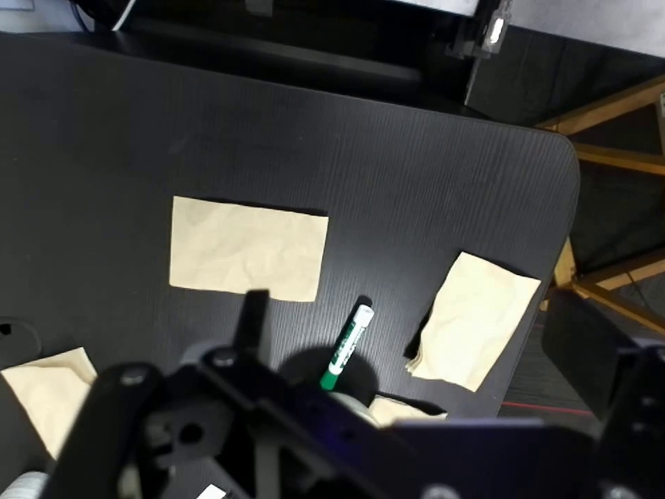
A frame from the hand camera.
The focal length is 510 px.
- Is pixel (433, 400) at a shallower depth than pixel (359, 211)?
= No
- Which one is more distant from the lens: pixel (49, 177) or pixel (630, 177)?
= pixel (630, 177)
- Report the depth value at pixel (44, 150). Report lengths in m.
= 0.500
- From the camera, how far is pixel (133, 182)? Report lengths in m.
= 0.518
- What's the distance to pixel (461, 392) from the camera position? Report lengths in m.
= 0.654
- Checking: how far is pixel (461, 392) from pixel (133, 182)? Report lengths in m.
= 0.468
